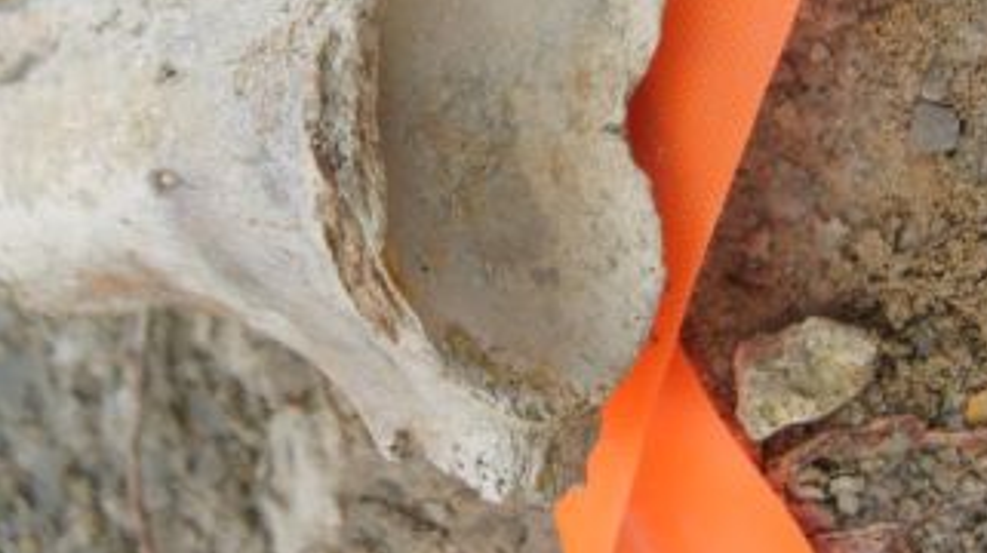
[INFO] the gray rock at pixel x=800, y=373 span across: 1 cm
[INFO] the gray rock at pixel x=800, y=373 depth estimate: 23 cm
